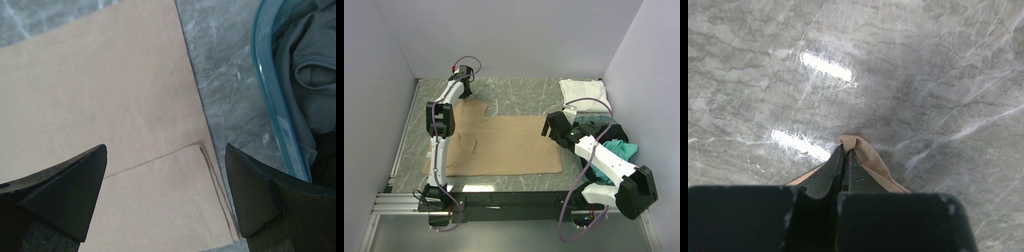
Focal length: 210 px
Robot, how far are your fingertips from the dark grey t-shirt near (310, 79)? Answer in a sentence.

Measured at the fingertips, my distance to the dark grey t-shirt near (310, 79) is 15.0 cm.

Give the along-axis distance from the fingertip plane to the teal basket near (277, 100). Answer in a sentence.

The axial distance from the jaws to the teal basket near (277, 100) is 4.1 cm.

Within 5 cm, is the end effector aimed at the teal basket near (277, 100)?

No.

